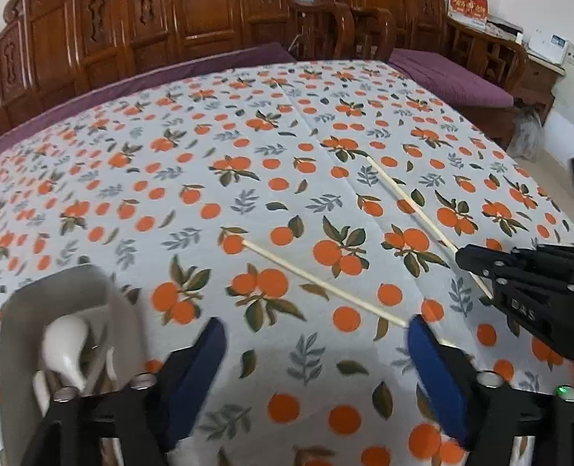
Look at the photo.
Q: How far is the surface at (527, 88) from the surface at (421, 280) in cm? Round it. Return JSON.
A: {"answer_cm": 148}
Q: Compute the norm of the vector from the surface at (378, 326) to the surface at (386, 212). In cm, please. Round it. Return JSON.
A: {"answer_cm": 12}
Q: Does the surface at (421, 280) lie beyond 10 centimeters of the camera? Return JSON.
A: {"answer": true}
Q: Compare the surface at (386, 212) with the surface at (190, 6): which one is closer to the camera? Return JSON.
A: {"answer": "surface at (386, 212)"}
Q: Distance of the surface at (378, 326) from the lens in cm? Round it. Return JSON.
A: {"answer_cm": 21}
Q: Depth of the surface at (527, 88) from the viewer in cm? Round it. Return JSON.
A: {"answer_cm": 97}
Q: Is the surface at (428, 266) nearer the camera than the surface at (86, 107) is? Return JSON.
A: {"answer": true}
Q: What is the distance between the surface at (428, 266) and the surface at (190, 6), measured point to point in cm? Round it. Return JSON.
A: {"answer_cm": 125}
